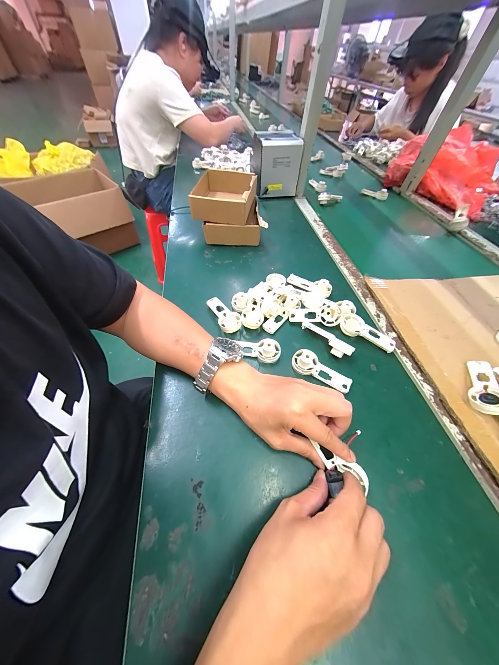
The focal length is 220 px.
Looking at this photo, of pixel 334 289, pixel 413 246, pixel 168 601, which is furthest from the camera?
pixel 413 246

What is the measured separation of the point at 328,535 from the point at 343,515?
0.020 metres

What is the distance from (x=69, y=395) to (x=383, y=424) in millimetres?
393

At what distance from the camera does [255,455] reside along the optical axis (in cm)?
27.4

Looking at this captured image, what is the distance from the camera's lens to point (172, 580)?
0.686 feet

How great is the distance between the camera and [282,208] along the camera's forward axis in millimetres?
697

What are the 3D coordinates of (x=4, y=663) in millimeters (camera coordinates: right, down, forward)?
(-190, 257, 167)

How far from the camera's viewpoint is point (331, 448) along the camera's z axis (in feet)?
0.767

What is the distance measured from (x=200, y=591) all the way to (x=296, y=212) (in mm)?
806

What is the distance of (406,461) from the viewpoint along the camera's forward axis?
0.271m

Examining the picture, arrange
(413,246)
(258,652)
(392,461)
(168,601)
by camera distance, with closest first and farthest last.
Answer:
(258,652) → (168,601) → (392,461) → (413,246)

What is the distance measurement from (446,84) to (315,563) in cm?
191.5

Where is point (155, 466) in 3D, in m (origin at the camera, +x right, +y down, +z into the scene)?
(-0.117, 0.167, 0.268)

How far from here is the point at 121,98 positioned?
0.862 meters

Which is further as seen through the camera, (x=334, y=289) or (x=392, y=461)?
(x=334, y=289)

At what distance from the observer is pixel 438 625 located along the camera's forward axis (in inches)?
7.66

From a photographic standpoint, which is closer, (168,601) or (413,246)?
(168,601)

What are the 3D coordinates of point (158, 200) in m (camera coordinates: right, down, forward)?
(-0.484, -0.698, 1.138)

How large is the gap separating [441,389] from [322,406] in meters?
0.221

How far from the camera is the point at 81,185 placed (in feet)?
5.337

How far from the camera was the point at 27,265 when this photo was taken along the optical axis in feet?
0.643

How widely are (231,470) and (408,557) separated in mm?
200

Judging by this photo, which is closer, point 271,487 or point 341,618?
point 341,618
